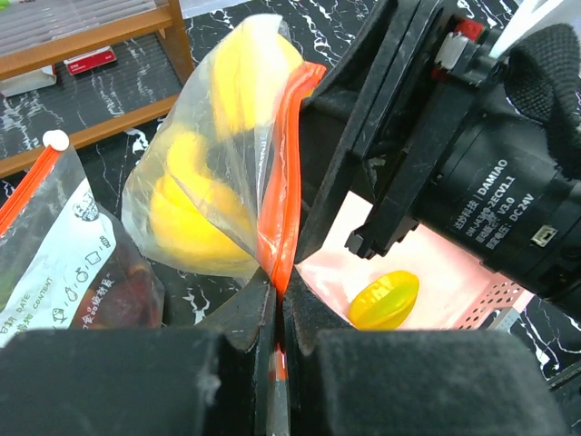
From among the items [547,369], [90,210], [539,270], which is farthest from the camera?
[547,369]

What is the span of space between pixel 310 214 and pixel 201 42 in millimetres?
532

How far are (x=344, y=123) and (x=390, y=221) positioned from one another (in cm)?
4.1

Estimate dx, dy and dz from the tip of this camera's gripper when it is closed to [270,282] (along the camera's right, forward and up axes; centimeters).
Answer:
(-0.2, -3.7, -0.1)

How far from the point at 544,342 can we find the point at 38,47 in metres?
0.665

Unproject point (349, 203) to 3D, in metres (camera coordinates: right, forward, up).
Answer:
(0.088, 0.484, 0.022)

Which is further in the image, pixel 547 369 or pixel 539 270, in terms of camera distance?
pixel 547 369

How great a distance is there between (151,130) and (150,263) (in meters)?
0.194

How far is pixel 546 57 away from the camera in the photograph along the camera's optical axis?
0.359ft

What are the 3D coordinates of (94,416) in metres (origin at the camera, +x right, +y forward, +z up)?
(-0.015, 0.029, -0.016)

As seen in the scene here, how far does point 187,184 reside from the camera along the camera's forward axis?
6.61 inches

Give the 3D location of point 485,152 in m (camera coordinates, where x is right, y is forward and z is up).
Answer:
(0.071, 0.125, 0.024)

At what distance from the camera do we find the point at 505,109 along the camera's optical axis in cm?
12.9

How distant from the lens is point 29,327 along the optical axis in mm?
258

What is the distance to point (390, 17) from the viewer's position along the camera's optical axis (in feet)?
0.342

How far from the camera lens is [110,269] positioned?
0.310m

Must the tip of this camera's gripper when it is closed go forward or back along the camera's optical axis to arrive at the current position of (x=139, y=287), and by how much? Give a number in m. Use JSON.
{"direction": "forward", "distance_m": 0.206}

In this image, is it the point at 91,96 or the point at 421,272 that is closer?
the point at 421,272

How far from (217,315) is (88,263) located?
25.4 centimetres

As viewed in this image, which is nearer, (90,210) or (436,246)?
(90,210)

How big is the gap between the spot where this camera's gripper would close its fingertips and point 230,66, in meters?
0.092

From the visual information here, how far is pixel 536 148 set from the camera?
12.1 cm

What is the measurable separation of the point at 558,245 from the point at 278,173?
0.325ft

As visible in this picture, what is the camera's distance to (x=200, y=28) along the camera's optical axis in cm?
57.2

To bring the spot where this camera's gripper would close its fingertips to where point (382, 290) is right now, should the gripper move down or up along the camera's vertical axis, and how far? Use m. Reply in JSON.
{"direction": "down", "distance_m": 0.059}

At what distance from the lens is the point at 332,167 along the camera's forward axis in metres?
0.123

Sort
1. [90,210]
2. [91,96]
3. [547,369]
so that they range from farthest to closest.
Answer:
[91,96]
[547,369]
[90,210]
